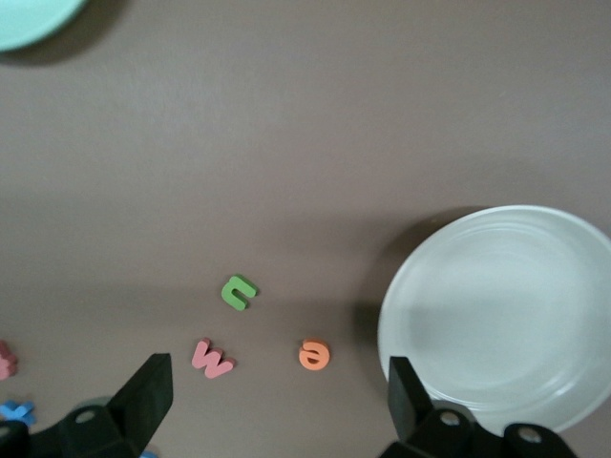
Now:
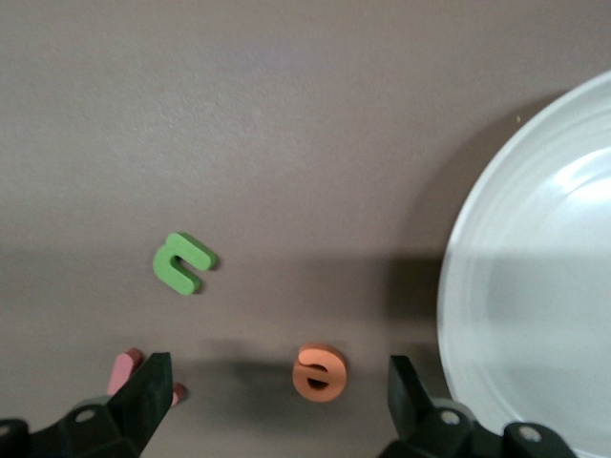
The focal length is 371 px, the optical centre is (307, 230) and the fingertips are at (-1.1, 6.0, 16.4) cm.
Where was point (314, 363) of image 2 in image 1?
[311, 349]
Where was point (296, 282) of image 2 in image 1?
[303, 304]
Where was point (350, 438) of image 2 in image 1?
[330, 389]
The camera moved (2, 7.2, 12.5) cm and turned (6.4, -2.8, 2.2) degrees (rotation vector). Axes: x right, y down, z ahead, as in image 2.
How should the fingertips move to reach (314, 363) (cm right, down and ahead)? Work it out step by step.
In image 1: (311, 349)
Lens distortion: small
Without the rotation = (311, 349) rotated by (-6.4, 2.8, -2.2) degrees = (335, 396)
Parallax in y = 396 - 363 = 33 px
Pixels from centre = 396 - 230 = 166 px
Depth = (focal length × move down - pixels from centre × move ahead) / parallax = (371 × 7.2 - 166 × 12.5) / 33 = (2671.2 - 2075) / 33 = 596.2 / 33 = 18.1 cm
Right of the camera = (x - centre x) × depth / focal length = (314 - 307) × 18.1 / 371 = 0.3 cm
Down from the camera = (y - centre y) × depth / focal length = (363 - 230) × 18.1 / 371 = 6.5 cm
Offset = (right, down, depth) - fingertips = (0.3, 6.5, 18.1) - (-1.1, 6.0, 16.4) = (1.4, 0.5, 1.7) cm
Between the fingers? maybe
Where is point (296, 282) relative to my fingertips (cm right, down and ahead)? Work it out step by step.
In image 1: (303, 304)
Lens distortion: small
Without the rotation = (303, 304) rotated by (-6.4, 2.8, -2.2) degrees = (325, 348)
Parallax in y = 348 - 282 = 66 px
Pixels from centre = 348 - 230 = 118 px
Depth = (focal length × move down - pixels from centre × move ahead) / parallax = (371 × 7.2 - 118 × 12.5) / 66 = (2671.2 - 1475) / 66 = 1196.2 / 66 = 18.1 cm
Right of the camera = (x - centre x) × depth / focal length = (296 - 307) × 18.1 / 371 = -0.5 cm
Down from the camera = (y - centre y) × depth / focal length = (282 - 230) × 18.1 / 371 = 2.5 cm
Offset = (right, down, depth) - fingertips = (-0.5, 2.5, 18.1) - (-1.1, 6.0, 16.4) = (0.6, -3.5, 1.7) cm
Between the fingers? no
